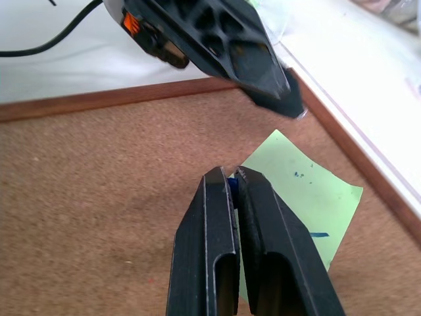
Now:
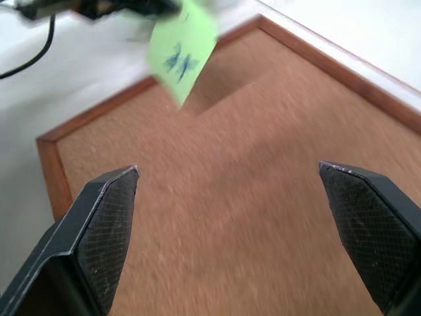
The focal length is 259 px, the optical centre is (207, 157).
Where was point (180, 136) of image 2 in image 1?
[164, 184]
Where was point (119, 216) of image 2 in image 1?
on the gripper
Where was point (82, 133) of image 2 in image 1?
[28, 128]
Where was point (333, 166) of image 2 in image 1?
on the gripper
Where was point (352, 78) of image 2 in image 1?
[382, 182]
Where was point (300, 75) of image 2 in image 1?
[325, 155]
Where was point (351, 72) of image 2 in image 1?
[381, 174]
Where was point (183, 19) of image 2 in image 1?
hidden
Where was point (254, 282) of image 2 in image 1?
out of view
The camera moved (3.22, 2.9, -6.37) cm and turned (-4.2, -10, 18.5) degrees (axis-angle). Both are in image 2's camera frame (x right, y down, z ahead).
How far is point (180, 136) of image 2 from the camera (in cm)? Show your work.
Match in image 1: (164, 184)
Lens distortion: small
With the camera's turn undone = (164, 184) rotated by (4.2, 10, -18.5) degrees = (217, 170)
Parallax in x = 217 - 180 = 37 px
Pixels from centre = 217 - 207 = 10 px
Depth = (focal length * move right - pixels from centre * move ahead) / parallax = (259 * 3.22 - 10 * (-6.37)) / 37 = (833.98 - (-63.7)) / 37 = 897.68 / 37 = 24.3 cm
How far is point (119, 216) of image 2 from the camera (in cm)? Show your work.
Match in image 1: it moves with the camera, so can't triangulate
Depth by eye: about 8.0 cm
